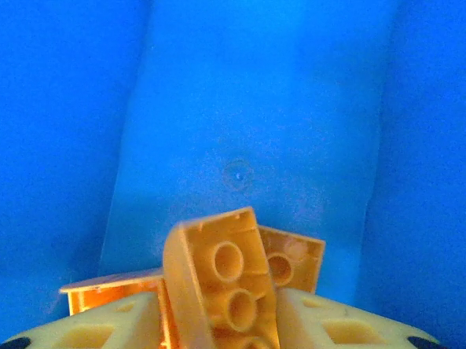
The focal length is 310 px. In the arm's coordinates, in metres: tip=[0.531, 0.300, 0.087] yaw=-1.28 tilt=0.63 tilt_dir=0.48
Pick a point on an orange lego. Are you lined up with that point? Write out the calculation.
Orange lego: at (225, 295)
Where the gripper would land if lowered vertically: (219, 305)
Error right in the picture ≈ 0.002 m
Error up in the picture ≈ 0.005 m
Picture right, in the arm's axes = (cos(yaw), sin(yaw)) = (cos(-1.28), sin(-1.28)) = (0.287, -0.958)
Picture up, in the arm's axes = (-sin(yaw), cos(yaw)) = (0.958, 0.287)
Move = error right · picture right + error up · picture up = 0.002 · (0.287, -0.958) + 0.005 · (0.958, 0.287) = (0.005, 0.000) m
Target = tip + move = (0.531, 0.300) + (0.005, 0.000) = (0.536, 0.300) m
Length of the move = √(0.005² + 0.000²) = 0.005 m
Lined up (within 0.02 m)? 0.005 < 0.02, so yes
